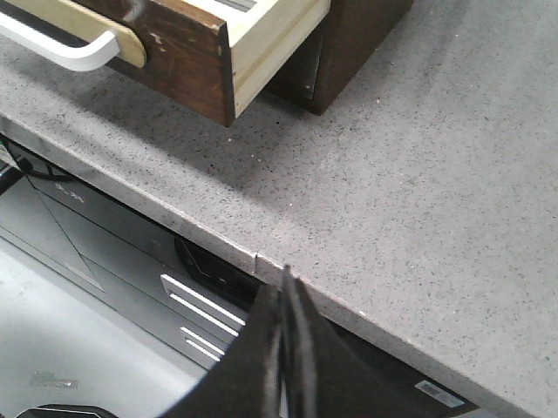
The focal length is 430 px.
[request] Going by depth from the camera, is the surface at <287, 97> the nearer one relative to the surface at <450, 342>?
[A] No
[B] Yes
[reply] A
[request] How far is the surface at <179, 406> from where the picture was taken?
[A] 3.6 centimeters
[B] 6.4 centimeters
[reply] B
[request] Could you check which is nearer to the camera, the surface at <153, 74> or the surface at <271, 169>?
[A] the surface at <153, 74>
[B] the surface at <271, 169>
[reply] A
